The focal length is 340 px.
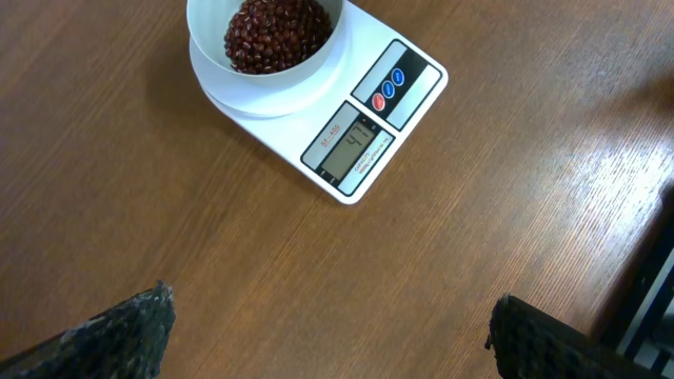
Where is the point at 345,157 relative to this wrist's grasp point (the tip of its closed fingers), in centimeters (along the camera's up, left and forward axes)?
(6.3, -0.8, 20.3)

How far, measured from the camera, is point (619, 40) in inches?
12.46

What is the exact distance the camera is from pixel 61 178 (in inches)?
13.21

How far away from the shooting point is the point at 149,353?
3.28 inches

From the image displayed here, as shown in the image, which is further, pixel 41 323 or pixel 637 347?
pixel 41 323

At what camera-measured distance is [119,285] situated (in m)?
0.31

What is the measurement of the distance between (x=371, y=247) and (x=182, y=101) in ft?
0.77

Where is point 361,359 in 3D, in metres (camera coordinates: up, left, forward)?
(-0.143, -0.020, 0.287)

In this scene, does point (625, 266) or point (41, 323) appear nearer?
point (625, 266)

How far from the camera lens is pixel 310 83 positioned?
28.9 centimetres

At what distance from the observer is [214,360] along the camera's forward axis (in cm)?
29.6

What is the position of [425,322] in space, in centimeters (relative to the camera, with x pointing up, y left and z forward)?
(-11.2, -7.5, 28.9)

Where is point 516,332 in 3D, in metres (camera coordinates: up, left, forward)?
(-0.036, -0.046, 0.087)

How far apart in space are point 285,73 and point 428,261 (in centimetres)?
19.4

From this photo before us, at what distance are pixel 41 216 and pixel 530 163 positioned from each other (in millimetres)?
465

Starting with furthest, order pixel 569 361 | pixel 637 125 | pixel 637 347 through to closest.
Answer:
pixel 637 125
pixel 637 347
pixel 569 361

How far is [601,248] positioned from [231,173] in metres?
0.33

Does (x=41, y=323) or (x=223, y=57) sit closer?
(x=223, y=57)

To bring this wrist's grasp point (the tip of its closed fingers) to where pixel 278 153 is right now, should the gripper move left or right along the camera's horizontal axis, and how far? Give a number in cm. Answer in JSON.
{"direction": "left", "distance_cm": 5.1}

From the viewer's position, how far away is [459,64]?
0.32m

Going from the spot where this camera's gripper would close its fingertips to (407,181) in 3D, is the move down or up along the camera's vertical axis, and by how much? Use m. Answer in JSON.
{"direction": "up", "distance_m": 0.042}

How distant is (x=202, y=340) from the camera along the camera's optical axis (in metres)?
0.30

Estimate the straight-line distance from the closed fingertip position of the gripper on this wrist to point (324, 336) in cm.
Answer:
21.8

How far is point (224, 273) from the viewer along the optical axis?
1.009 feet

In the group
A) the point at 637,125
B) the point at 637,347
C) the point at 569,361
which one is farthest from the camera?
the point at 637,125

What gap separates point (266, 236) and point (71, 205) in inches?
7.82

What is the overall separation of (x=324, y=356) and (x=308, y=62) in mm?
239
